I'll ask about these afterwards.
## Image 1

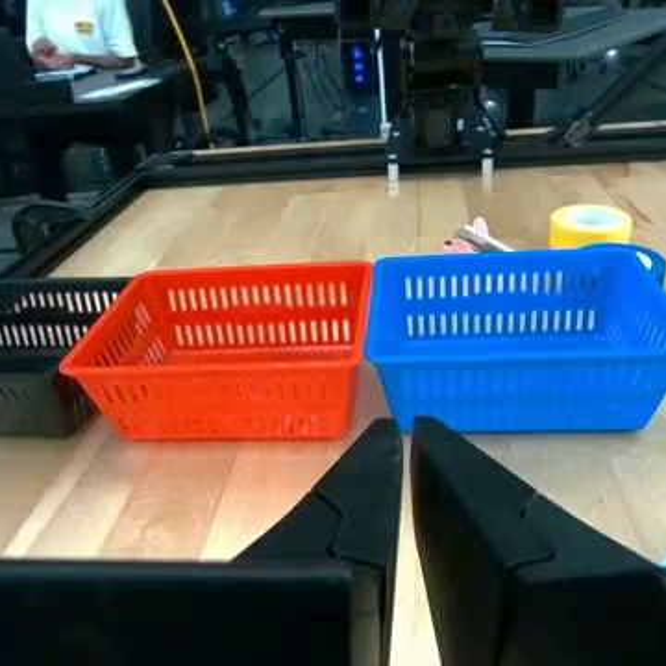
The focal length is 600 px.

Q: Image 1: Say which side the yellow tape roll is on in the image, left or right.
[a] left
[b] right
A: [b]
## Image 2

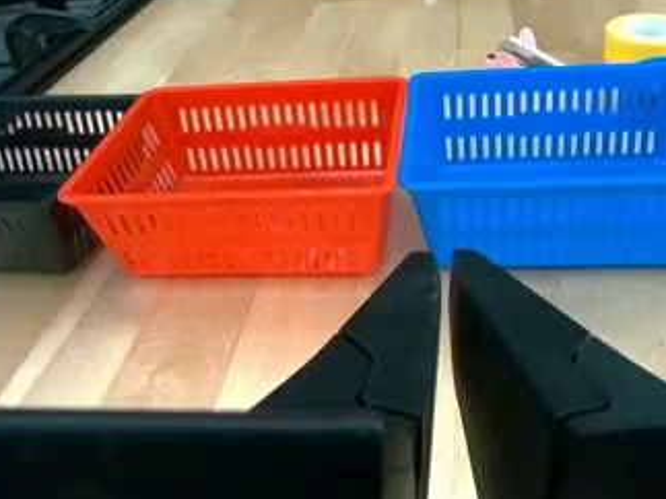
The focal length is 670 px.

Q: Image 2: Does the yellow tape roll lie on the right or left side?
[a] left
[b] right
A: [b]
